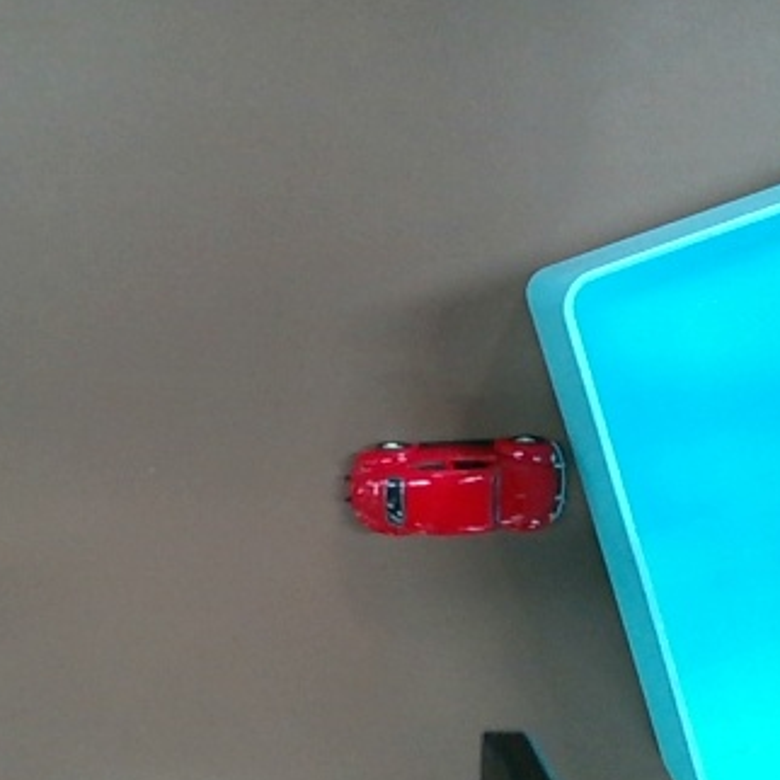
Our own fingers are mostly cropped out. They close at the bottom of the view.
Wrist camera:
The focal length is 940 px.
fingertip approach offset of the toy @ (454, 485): 298 mm.
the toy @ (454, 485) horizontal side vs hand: Right.
